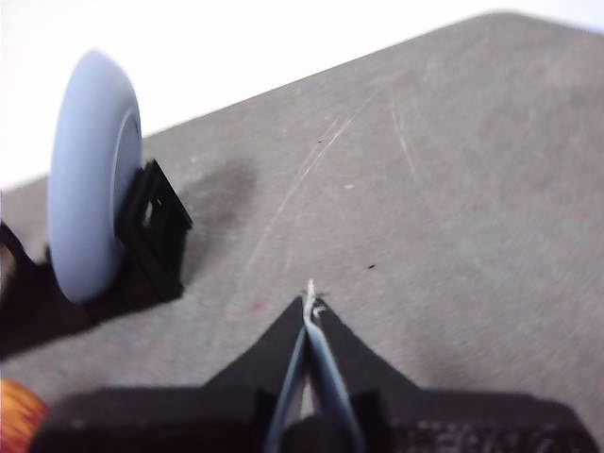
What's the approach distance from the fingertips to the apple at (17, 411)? around 66 mm
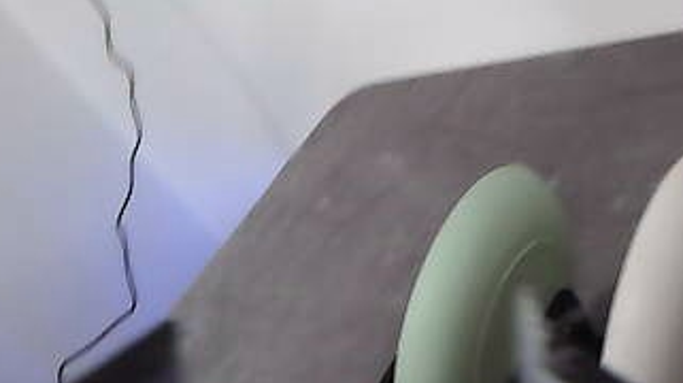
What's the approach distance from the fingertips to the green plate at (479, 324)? around 338 mm
